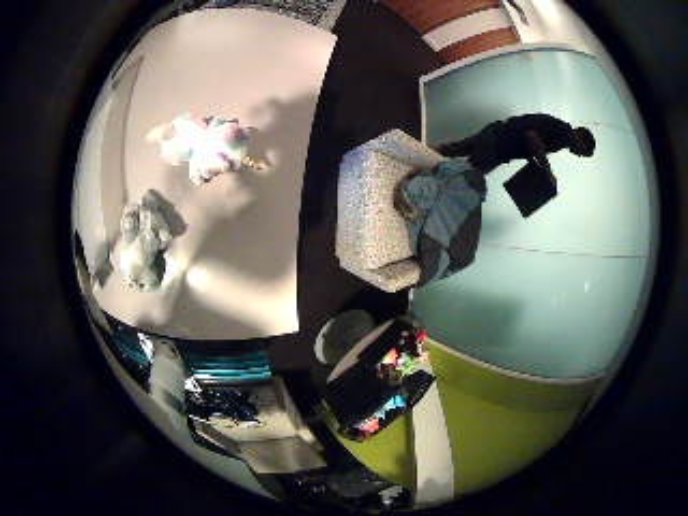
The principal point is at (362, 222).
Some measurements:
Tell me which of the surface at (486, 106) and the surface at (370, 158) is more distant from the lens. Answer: The farther one is the surface at (486, 106).
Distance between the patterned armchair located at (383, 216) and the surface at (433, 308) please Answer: I get 1.546 metres.
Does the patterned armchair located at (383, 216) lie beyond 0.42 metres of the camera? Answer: yes
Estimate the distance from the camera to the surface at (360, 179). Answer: Roughly 0.894 metres.
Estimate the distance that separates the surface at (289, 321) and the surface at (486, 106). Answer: 2.332 metres or so.
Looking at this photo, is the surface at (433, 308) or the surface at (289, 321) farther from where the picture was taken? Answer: The surface at (433, 308) is farther.
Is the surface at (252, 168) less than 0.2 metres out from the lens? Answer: no
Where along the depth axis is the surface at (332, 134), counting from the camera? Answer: 1.136 metres from the camera.
